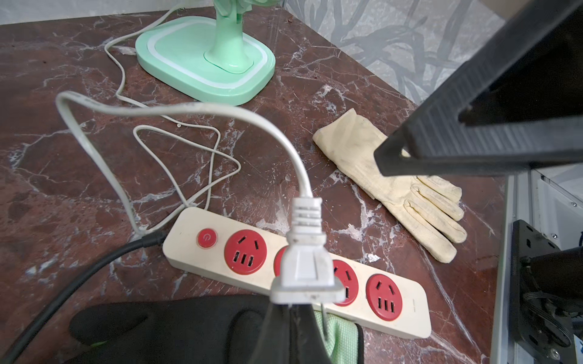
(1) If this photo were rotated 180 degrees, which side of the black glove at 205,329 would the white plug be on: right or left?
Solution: left
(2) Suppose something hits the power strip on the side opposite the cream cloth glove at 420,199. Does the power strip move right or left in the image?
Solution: right
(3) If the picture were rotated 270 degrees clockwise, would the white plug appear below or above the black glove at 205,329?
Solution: above
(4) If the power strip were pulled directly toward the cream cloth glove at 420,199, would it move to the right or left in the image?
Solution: right
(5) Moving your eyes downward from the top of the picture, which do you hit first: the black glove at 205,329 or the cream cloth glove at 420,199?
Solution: the cream cloth glove
